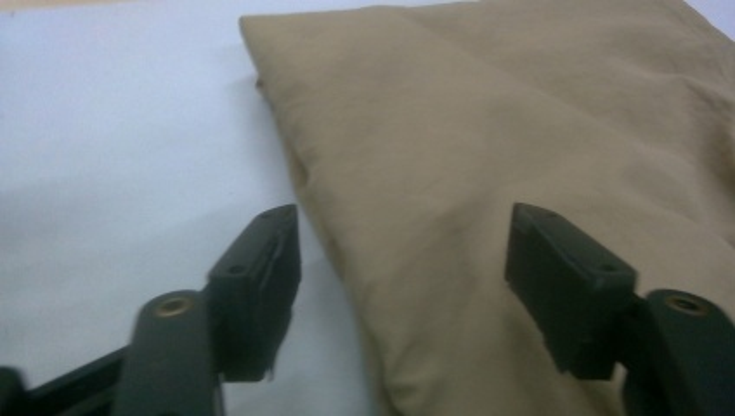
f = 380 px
Any garment in view? Write 1 for yes and 0 for no.
1
Range to the surface at (694, 118)? No need to be exact. Tell me briefly.
About 0.17 m.
